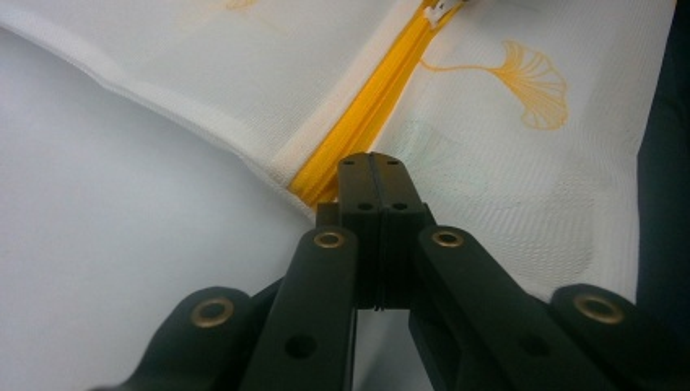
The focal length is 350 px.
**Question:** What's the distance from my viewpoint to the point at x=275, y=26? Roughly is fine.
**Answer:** 6in or so.

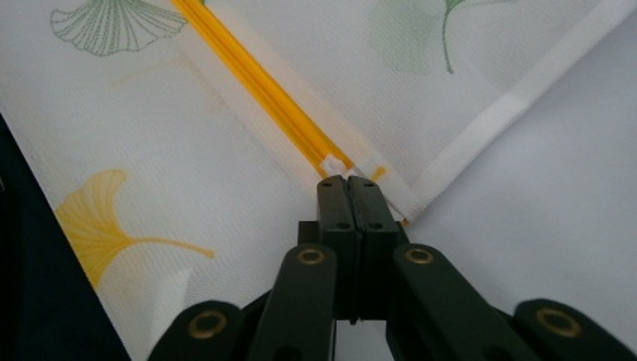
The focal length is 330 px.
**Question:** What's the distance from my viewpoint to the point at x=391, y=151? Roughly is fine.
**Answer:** 5in or so.

